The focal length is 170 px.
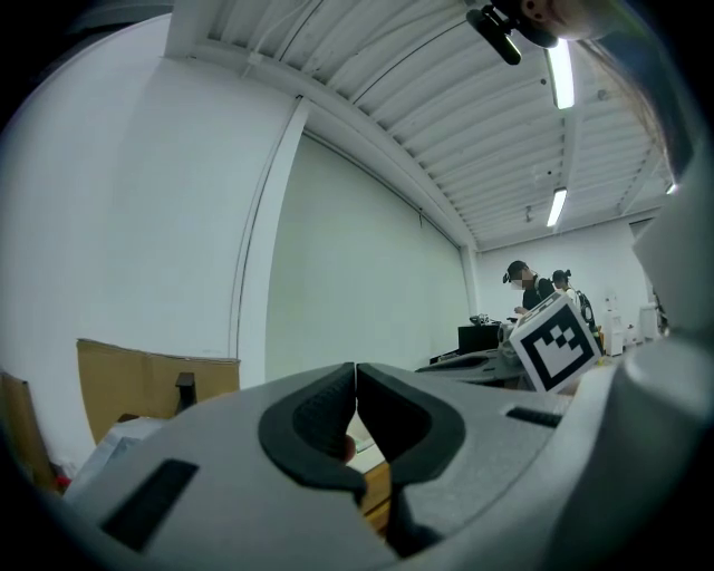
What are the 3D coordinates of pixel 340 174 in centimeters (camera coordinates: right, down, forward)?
(-14.5, -95.6, 132.9)

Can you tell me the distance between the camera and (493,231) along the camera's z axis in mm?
3457

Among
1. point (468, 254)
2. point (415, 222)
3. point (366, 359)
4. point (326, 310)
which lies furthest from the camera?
point (468, 254)

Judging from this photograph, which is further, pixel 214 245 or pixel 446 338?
pixel 446 338

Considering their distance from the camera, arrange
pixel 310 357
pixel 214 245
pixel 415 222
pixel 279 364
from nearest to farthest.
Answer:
pixel 214 245 < pixel 279 364 < pixel 310 357 < pixel 415 222

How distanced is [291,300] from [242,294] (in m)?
0.34

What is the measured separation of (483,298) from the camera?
3.69m

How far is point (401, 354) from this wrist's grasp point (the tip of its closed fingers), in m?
1.50

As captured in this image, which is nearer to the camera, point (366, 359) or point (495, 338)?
point (366, 359)

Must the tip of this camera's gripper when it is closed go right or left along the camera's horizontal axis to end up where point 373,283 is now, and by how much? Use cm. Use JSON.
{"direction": "right", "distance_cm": 12.0}

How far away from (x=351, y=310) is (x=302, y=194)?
86.4 cm

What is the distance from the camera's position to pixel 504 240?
356.4 cm

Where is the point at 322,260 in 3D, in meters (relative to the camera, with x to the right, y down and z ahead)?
(-0.219, -0.142, 1.053)

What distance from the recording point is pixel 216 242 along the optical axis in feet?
1.69

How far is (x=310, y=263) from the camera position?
987mm

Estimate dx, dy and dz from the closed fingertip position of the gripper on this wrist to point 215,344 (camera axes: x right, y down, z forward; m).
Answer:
(-0.493, 0.159, 0.347)

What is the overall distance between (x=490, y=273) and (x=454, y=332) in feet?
8.37

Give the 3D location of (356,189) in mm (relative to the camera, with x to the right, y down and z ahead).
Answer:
(-7, -865, 1431)

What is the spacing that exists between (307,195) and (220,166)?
0.59 m

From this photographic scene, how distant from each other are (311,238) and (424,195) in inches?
73.74

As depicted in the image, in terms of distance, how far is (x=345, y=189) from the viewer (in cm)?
132.7

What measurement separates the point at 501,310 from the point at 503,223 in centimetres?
211.2

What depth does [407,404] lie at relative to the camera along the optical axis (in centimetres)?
6.3

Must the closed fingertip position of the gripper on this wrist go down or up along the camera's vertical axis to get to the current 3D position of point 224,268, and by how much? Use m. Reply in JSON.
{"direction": "up", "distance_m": 0.106}

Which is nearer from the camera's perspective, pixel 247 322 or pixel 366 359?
pixel 247 322

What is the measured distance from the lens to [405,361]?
4.768 feet

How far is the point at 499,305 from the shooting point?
345.1 cm
